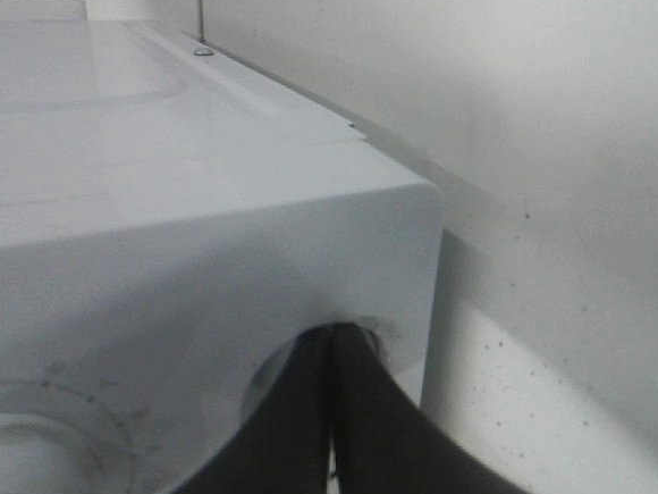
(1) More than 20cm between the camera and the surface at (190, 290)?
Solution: no
